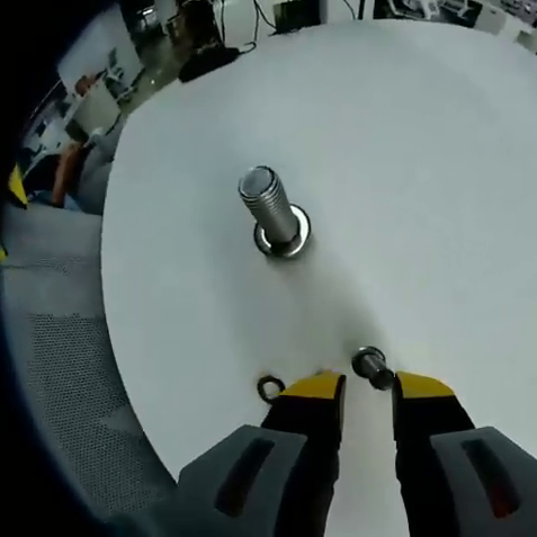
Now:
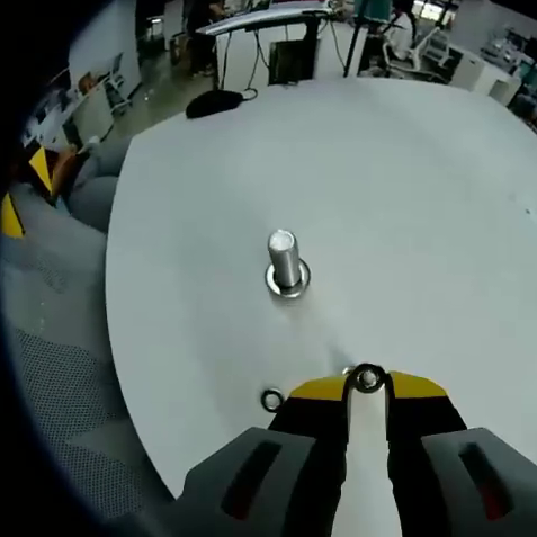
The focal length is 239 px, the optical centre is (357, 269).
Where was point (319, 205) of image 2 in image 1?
[326, 144]
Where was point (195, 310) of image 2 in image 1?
[185, 280]
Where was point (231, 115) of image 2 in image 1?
[227, 70]
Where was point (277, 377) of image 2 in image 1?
[276, 359]
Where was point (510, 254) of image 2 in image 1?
out of view
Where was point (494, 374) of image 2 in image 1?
out of view
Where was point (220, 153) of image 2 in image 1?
[214, 108]
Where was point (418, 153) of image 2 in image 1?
[444, 87]
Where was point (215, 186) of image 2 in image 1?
[208, 141]
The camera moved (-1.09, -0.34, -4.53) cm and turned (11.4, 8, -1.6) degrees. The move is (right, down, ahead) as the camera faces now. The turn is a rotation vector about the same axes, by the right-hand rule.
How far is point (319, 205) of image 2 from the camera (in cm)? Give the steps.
Same point in image 1: (326, 144)
Lens distortion: too large to triangulate
Estimated depth ≈ 24.0 cm
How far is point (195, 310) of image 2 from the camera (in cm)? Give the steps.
Same point in image 1: (185, 280)
Lens distortion: too large to triangulate
Estimated depth ≈ 16.9 cm
